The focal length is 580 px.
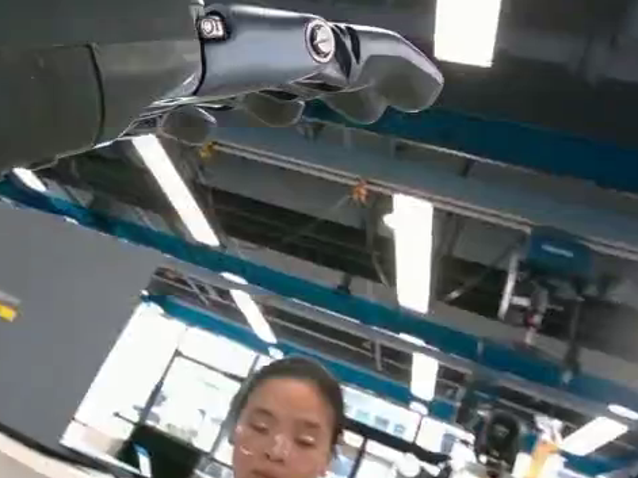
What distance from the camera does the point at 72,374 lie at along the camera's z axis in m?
0.634

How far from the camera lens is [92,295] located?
0.683 metres

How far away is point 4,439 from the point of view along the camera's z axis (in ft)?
2.000

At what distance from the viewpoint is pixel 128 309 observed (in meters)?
0.666

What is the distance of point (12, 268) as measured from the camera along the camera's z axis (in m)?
0.724

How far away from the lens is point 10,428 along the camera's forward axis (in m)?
0.620

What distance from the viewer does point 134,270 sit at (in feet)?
2.275

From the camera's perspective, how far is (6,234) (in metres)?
0.754

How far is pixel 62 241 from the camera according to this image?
28.82 inches
